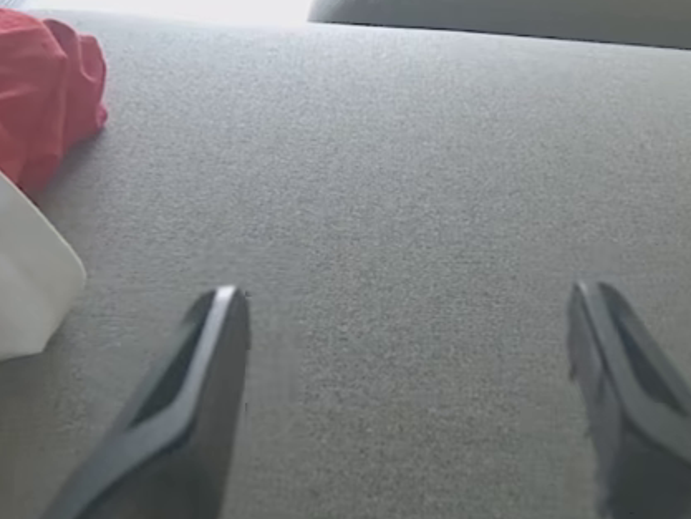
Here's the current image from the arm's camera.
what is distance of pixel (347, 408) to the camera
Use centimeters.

Its depth is about 24.0 centimeters.

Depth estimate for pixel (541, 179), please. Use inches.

I'd estimate 13.1 inches.

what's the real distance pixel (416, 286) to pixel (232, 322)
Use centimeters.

Approximately 18.5 centimeters.

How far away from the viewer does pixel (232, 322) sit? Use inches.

Its depth is about 3.9 inches.

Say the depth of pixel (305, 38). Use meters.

About 0.454 meters from the camera.

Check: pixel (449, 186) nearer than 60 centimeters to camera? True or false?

true

